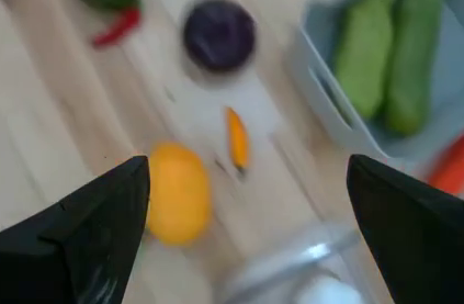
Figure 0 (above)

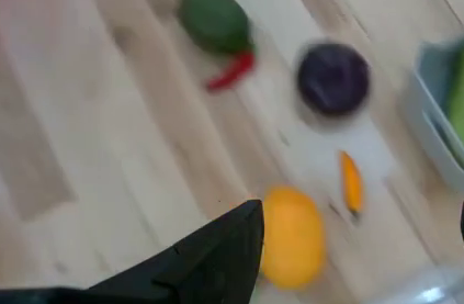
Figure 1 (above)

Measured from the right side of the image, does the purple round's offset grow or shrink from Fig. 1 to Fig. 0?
grow

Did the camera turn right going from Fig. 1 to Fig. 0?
yes

